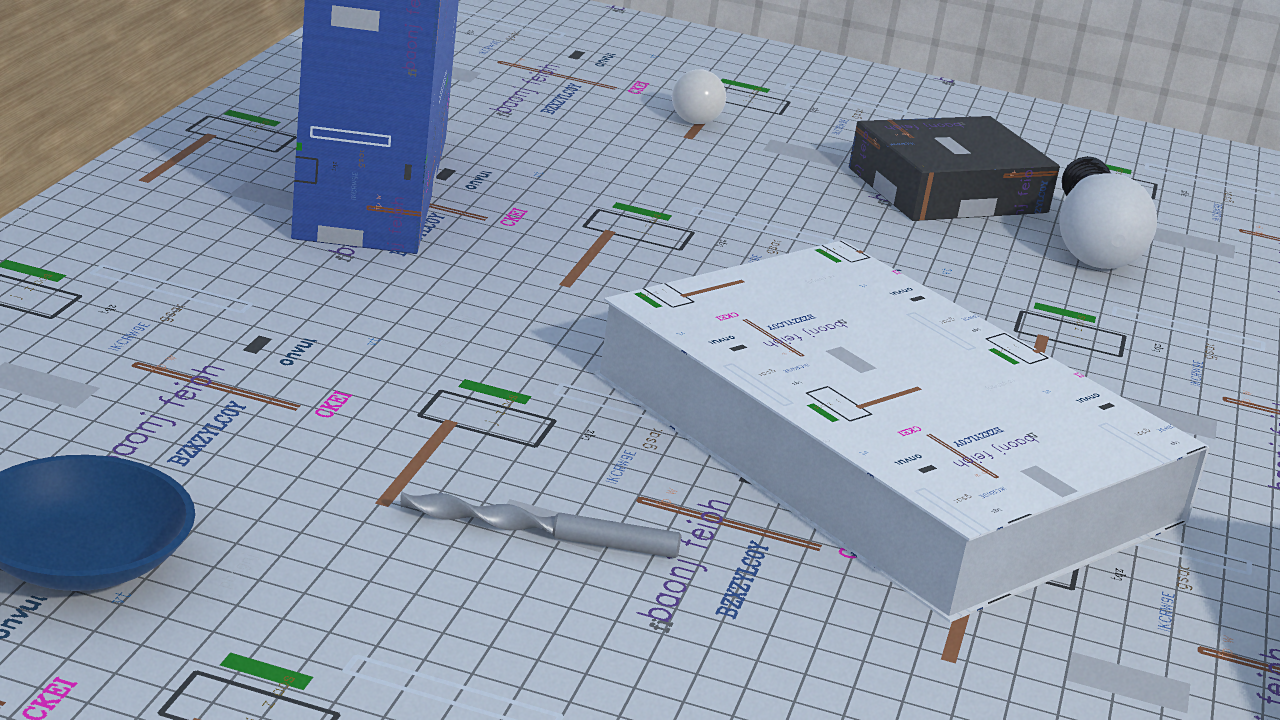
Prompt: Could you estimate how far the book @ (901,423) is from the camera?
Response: Looks like 80 centimeters.

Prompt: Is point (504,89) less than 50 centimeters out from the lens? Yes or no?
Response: No

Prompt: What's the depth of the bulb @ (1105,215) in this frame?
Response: The camera is 102 centimeters from the bulb @ (1105,215).

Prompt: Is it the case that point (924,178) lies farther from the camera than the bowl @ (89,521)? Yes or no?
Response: Yes

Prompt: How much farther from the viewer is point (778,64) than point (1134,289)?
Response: Point (778,64) is 23 centimeters farther back.

